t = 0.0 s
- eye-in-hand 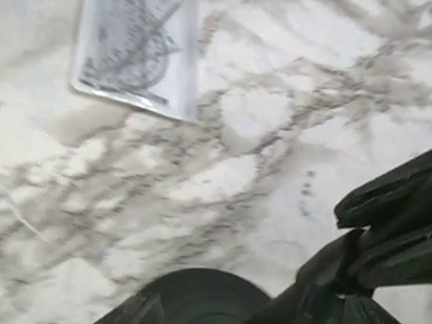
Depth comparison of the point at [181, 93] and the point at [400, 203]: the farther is the point at [181, 93].
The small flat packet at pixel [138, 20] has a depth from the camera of 41 centimetres.
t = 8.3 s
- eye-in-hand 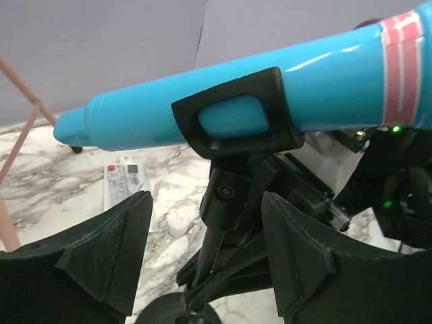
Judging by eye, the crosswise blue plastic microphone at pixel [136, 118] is 12 centimetres from the camera.
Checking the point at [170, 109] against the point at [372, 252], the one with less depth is the point at [372, 252].
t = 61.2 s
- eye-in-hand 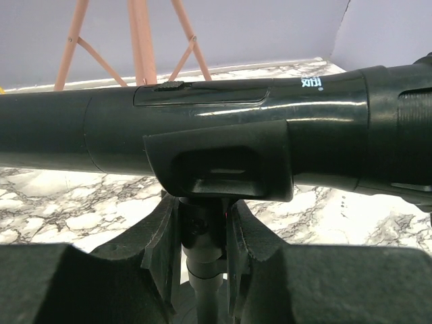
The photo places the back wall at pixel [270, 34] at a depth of 70 centimetres.
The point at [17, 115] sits 10 centimetres from the camera.
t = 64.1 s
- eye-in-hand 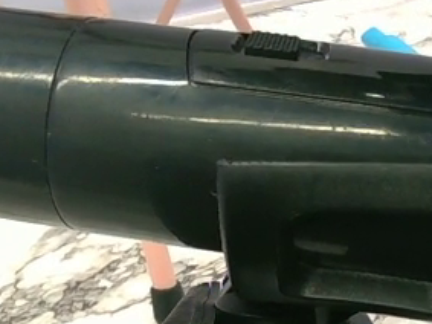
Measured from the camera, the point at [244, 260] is 9 centimetres away.
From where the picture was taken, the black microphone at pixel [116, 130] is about 9 centimetres away.
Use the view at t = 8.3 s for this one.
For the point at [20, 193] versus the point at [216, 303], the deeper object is the point at [20, 193].
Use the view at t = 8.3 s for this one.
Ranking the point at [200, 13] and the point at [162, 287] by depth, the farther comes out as the point at [200, 13].
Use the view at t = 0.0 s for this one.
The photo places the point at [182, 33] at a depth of 43 centimetres.
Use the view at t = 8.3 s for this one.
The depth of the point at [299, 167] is 19 centimetres.
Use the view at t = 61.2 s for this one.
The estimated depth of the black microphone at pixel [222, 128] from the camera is 8 centimetres.
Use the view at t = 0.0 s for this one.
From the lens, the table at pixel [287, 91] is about 44 centimetres away.
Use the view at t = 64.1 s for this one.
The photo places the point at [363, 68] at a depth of 9 centimetres.
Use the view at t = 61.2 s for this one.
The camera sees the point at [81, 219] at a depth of 32 centimetres.
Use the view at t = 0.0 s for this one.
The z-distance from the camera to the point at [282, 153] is 40 centimetres.
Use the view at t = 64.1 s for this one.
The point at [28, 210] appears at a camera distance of 11 centimetres.
